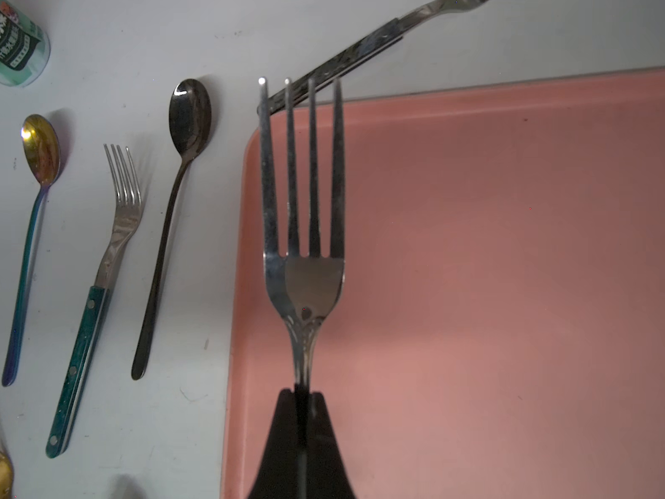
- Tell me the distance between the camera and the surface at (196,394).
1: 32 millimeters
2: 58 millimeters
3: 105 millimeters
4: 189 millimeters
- 4
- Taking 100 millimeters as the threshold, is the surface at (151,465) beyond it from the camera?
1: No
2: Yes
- 2
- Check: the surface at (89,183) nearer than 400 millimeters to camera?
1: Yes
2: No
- 1
